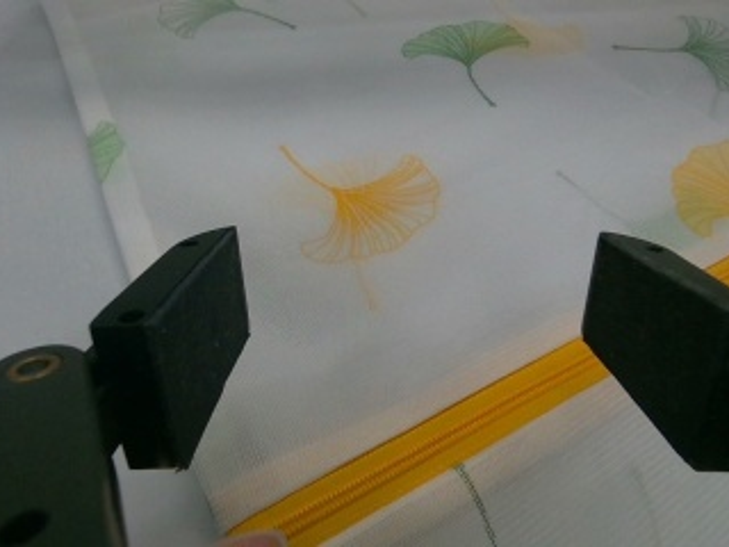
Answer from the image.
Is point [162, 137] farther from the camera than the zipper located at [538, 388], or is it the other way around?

Point [162, 137]

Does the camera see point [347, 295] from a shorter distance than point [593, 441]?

No

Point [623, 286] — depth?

9.1 cm

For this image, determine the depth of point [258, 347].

13.3 cm

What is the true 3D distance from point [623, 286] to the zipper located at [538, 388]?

4.6 cm

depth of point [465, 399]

12.5 cm

